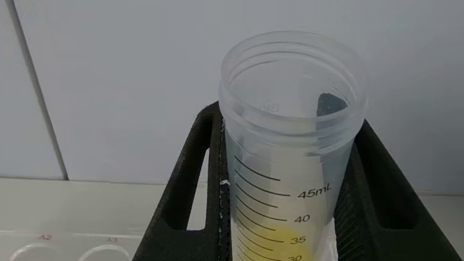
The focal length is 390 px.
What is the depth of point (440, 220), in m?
0.349
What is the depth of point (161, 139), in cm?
31.0
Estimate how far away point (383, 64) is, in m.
0.269
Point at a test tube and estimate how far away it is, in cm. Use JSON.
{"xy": [288, 145], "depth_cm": 9.1}
